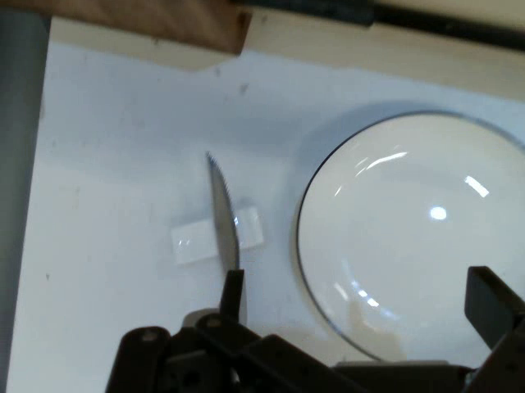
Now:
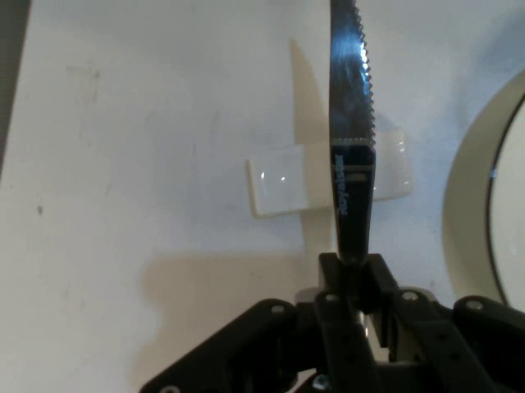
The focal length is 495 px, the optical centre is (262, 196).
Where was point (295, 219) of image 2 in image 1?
[203, 266]
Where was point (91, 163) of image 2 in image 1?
[77, 243]
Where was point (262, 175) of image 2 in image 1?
[180, 242]
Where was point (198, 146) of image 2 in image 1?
[141, 226]
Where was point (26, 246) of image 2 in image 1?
[40, 300]
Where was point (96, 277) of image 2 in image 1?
[84, 315]
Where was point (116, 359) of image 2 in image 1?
[99, 366]
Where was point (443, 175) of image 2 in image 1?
[286, 230]
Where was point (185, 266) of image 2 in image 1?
[139, 302]
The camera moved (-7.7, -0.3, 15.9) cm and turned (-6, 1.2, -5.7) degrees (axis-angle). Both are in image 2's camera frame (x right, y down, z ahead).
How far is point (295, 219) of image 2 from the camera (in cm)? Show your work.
Match in image 1: (203, 266)
Lens distortion: small
Corrected for the turn = (203, 266) rotated by (6, -1.2, 5.7) degrees = (189, 207)
Disparity in x = 189 - 295 = -106 px
Pixels from centre = 189 - 262 = -73 px
Depth = (focal length * move right - pixels from centre * move ahead) / disparity = (495 * (-7.7) - (-73) * 15.9) / (-106) = (-3811.5 - (-1160.7)) / (-106) = -2650.8 / (-106) = 25.0 cm
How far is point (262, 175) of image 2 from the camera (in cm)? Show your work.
Match in image 1: (180, 242)
Lens distortion: small
Corrected for the turn = (180, 242) rotated by (6, -1.2, 5.7) degrees = (168, 181)
Disparity in x = 168 - 262 = -94 px
Pixels from centre = 168 - 262 = -94 px
Depth = (focal length * move right - pixels from centre * move ahead) / disparity = (495 * (-7.7) - (-94) * 15.9) / (-94) = (-3811.5 - (-1494.6)) / (-94) = -2316.9 / (-94) = 24.6 cm
